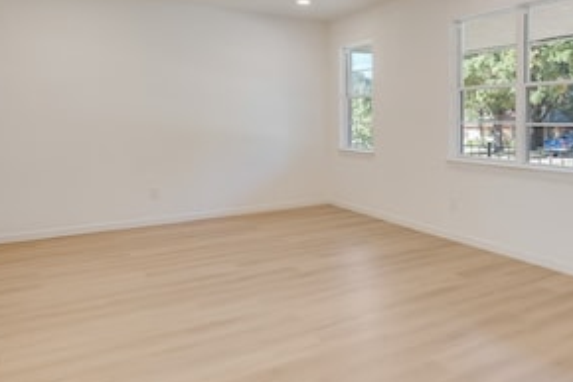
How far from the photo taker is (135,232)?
593cm

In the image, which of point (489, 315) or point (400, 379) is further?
point (489, 315)

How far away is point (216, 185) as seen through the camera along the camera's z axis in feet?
21.3

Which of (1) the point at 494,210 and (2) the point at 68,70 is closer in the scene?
(1) the point at 494,210

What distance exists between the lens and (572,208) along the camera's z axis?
340cm

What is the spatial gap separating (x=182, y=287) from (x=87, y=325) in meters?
0.68

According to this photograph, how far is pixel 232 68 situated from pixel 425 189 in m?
2.85

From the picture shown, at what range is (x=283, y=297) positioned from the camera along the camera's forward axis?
356cm

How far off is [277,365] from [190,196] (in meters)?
3.98

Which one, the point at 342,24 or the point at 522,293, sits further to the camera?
the point at 342,24

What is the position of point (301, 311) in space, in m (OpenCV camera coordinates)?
(0.13, 0.72, 3.29)

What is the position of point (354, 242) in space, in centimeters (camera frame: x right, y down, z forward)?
(68, 47, 490)

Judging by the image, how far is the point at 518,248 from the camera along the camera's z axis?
3920mm

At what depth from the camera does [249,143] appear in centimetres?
658

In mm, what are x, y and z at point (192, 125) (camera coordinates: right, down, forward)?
(-1013, -798, 6298)

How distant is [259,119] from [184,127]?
35.1 inches

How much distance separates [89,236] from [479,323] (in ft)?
14.0

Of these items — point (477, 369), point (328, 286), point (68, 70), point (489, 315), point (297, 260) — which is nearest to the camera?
point (477, 369)

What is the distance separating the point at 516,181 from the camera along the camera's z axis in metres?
3.89

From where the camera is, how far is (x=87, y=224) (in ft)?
19.8

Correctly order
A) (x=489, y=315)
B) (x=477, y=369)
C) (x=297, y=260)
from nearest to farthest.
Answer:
(x=477, y=369)
(x=489, y=315)
(x=297, y=260)

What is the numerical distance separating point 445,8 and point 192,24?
3.02 meters

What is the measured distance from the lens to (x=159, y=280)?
419cm
